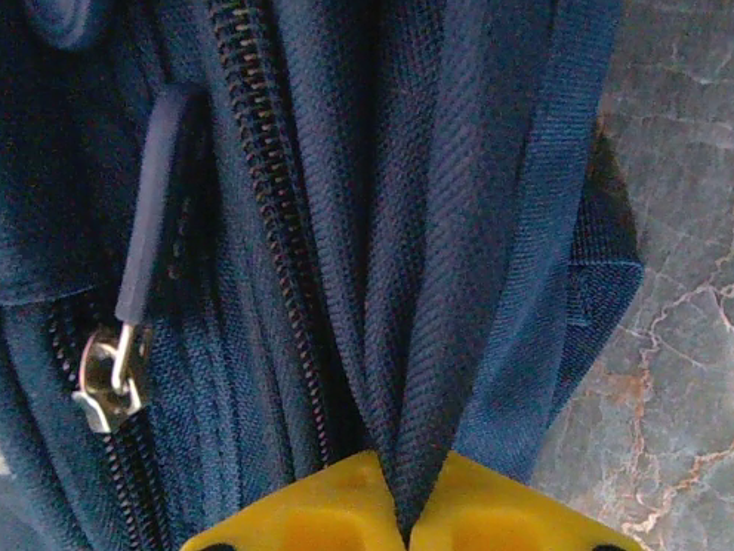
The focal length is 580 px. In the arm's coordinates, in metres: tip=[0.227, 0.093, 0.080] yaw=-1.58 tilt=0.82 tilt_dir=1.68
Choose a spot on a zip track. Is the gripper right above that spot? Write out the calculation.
Zip track: pixel (267, 209)
Spot straight below the gripper: (615, 320)
Offset right in the picture ≈ -0.019 m
Offset up in the picture ≈ 0.044 m
Picture right, in the arm's axes = (cos(yaw), sin(yaw)) = (cos(-1.58), sin(-1.58)) = (-0.009, -1.000)
Picture up, in the arm's axes = (-sin(yaw), cos(yaw)) = (1.000, -0.009)
Move = offset right × picture right + offset up × picture up = -0.019 × (-0.009, -1.000) + 0.044 × (1.000, -0.009) = (0.044, 0.019) m
Goal = tip + move = (0.227, 0.093) + (0.044, 0.019) = (0.271, 0.112) m
Distance to move = √(0.044² + 0.019²) = 0.048 m
Lined up (within 0.02 m)? 0.048 ≥ 0.02, so no
